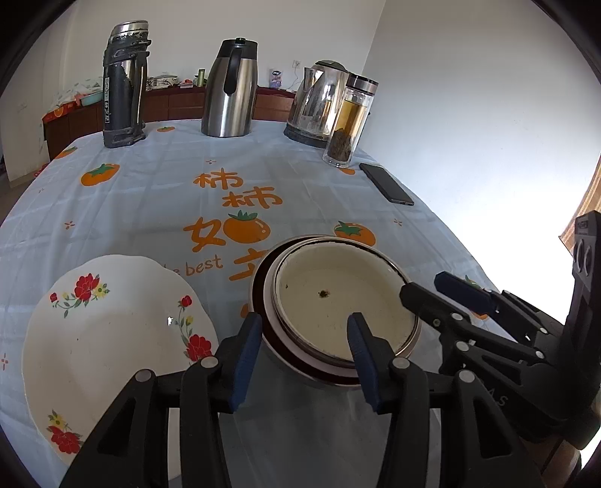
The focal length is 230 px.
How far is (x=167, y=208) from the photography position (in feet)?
0.86

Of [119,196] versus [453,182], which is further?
[453,182]

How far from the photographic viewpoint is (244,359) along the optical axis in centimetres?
8.2

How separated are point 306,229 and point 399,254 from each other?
138 millimetres

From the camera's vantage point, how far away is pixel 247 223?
27.5 cm

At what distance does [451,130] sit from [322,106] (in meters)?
1.39

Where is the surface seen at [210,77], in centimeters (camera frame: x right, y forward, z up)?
(-22.0, 38.8, 43.1)

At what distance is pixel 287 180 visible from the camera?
14.93 inches

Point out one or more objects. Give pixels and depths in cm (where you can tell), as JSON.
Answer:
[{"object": "dark thermos", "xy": [124, 86]}, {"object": "white floral plate", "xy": [112, 338], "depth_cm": 12.7}, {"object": "steel carafe", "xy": [231, 89], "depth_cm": 38.0}, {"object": "glass tea bottle", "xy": [351, 120]}, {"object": "kettle", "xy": [319, 101], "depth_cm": 49.3}, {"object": "black phone", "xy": [387, 184], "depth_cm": 47.0}]

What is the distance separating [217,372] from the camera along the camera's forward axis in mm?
71

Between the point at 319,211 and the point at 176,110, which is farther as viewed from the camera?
the point at 176,110

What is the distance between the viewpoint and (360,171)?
499 mm

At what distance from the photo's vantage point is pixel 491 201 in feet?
3.54

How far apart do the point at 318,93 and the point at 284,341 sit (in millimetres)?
589

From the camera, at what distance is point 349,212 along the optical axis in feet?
1.17

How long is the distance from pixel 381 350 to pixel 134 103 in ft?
2.02

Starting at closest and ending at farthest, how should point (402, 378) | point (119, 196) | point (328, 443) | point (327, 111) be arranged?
point (402, 378)
point (328, 443)
point (119, 196)
point (327, 111)

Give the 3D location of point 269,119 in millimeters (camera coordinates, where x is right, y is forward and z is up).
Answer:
(-324, 1948, 1355)
